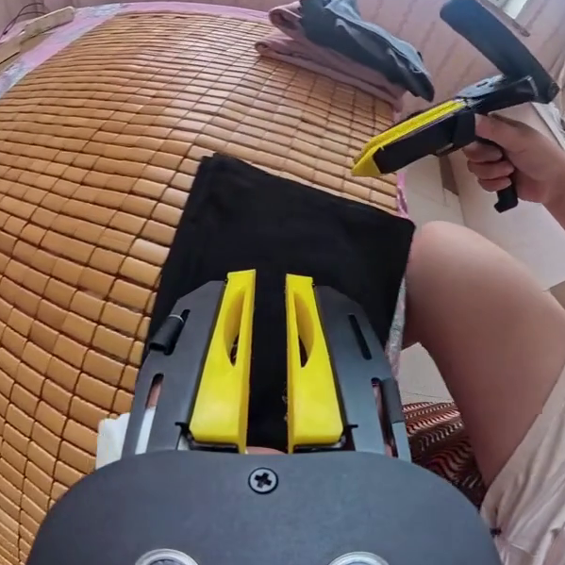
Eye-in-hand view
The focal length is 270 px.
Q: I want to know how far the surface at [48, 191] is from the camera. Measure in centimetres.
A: 23.9 centimetres
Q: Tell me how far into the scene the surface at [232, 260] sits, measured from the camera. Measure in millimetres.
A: 253 millimetres
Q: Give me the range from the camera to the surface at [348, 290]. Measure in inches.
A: 10.5 inches
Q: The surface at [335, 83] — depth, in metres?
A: 0.420 metres
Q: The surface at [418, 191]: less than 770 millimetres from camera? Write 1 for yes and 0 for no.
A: 0
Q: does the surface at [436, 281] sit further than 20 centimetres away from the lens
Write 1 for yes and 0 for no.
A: 1
